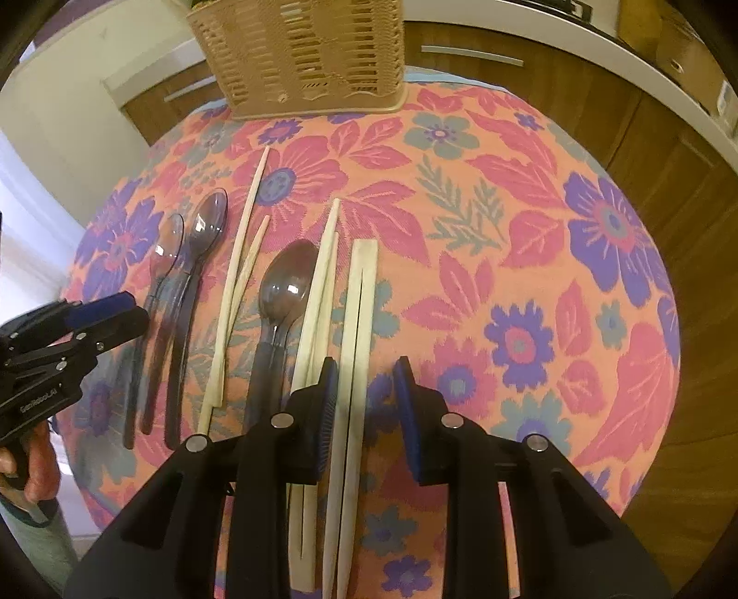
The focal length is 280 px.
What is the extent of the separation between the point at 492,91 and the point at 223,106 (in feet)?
1.044

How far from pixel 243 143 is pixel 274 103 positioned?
5.1 centimetres

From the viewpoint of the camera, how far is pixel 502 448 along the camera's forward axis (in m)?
0.064

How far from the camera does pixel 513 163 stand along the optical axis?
173 millimetres

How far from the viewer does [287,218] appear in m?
0.169

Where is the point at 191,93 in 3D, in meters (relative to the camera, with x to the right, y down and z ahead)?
(-0.328, -0.385, 0.342)

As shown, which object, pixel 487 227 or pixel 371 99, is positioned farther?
pixel 371 99

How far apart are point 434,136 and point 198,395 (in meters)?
0.239

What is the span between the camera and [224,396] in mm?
129

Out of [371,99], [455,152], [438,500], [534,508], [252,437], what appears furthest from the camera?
[371,99]

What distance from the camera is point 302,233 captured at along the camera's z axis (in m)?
0.162

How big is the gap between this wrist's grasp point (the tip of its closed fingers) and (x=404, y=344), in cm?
2.3

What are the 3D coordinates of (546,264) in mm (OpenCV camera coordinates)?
(103, -21, 140)

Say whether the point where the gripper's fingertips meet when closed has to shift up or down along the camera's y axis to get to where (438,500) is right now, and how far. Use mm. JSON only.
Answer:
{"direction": "down", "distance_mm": 54}

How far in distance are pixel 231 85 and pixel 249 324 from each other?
23.9cm

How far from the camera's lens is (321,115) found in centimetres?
21.7

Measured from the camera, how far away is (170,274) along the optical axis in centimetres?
16.4

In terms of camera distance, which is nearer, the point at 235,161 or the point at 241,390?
the point at 241,390

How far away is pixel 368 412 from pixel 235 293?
3.80 inches

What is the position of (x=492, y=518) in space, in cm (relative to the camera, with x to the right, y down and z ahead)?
(2.5, 4.3, 3.9)

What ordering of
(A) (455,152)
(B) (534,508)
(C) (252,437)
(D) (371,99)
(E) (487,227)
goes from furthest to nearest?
1. (D) (371,99)
2. (A) (455,152)
3. (E) (487,227)
4. (C) (252,437)
5. (B) (534,508)

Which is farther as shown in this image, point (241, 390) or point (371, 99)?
point (371, 99)

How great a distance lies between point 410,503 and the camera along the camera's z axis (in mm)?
102

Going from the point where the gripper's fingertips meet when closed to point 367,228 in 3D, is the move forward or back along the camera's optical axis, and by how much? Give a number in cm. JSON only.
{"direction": "forward", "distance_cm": 3.0}

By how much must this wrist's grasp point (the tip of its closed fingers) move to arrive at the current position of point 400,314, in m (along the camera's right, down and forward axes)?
(0.015, -0.029, 0.008)

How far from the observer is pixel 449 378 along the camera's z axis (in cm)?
12.3

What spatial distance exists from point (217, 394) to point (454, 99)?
0.303 meters
